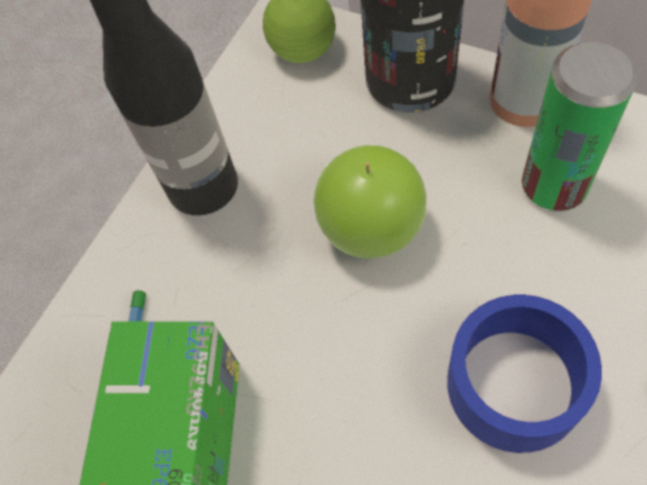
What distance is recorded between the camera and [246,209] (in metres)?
0.567

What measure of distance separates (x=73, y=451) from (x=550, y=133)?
39.2cm

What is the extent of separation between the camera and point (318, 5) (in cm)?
59.3

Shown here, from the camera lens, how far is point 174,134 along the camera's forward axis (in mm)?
478

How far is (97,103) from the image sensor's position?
174.8 cm

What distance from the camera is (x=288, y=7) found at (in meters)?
0.589

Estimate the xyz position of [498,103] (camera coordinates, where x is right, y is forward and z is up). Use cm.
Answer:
(14.6, 57.5, 11.6)

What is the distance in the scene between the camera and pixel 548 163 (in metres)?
0.490

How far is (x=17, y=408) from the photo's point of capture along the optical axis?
0.505 meters

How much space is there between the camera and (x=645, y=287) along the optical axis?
0.501 metres

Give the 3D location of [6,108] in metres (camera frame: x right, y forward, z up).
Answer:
(-0.779, 1.768, 0.331)

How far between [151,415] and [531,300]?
24.9 centimetres

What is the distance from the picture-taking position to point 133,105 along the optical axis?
45.1 centimetres

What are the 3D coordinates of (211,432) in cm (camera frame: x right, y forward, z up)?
(-6.8, 42.5, -11.5)

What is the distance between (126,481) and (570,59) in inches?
14.46
